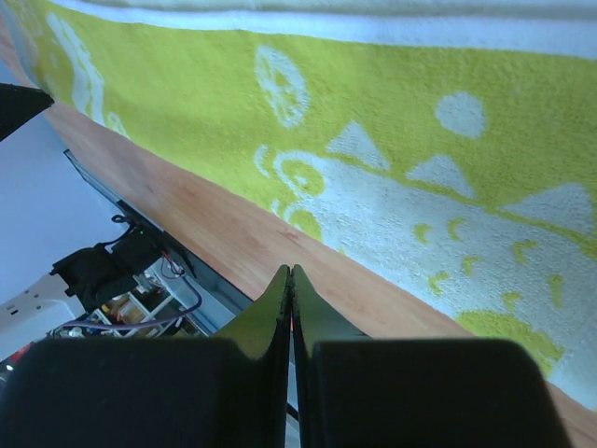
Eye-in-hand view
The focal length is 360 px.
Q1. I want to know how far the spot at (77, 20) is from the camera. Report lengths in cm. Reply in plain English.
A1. From the viewpoint of this photo, the spot at (77, 20) is 24.8 centimeters away.

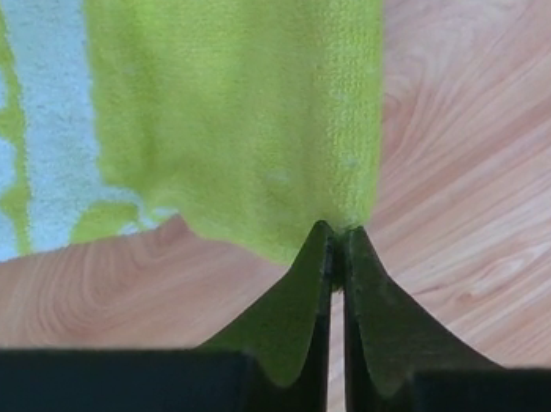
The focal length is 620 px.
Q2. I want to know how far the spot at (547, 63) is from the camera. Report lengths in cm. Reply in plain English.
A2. From the viewpoint of this photo, the spot at (547, 63) is 20.2 centimeters away.

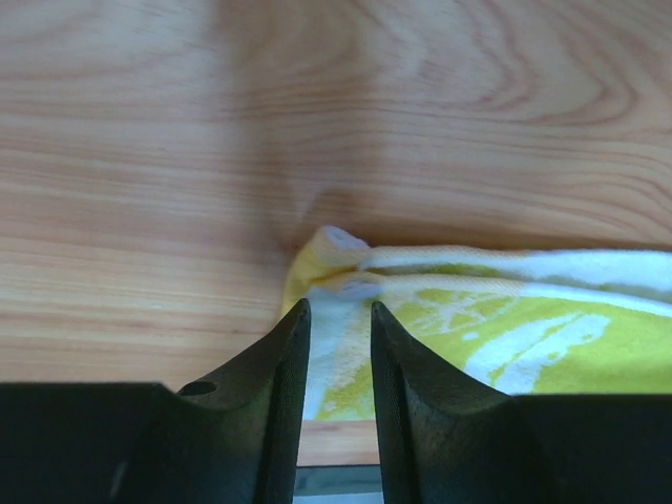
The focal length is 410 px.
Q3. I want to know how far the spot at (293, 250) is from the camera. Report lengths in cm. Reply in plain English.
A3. From the viewpoint of this photo, the spot at (293, 250) is 13.5 centimeters away.

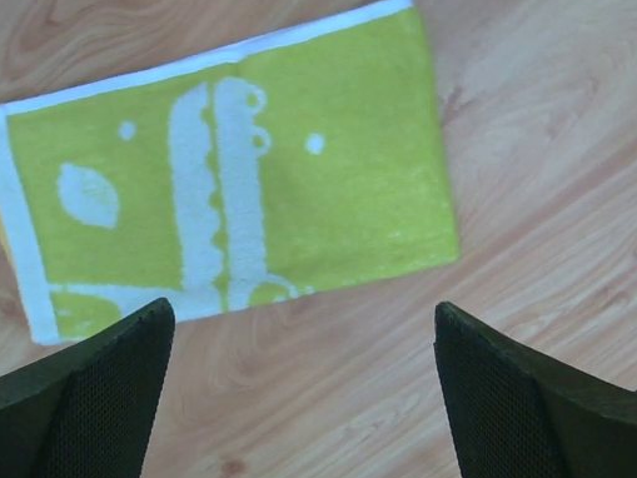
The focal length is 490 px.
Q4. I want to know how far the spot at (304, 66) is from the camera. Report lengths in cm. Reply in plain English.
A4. From the viewpoint of this photo, the spot at (304, 66) is 23.6 centimeters away.

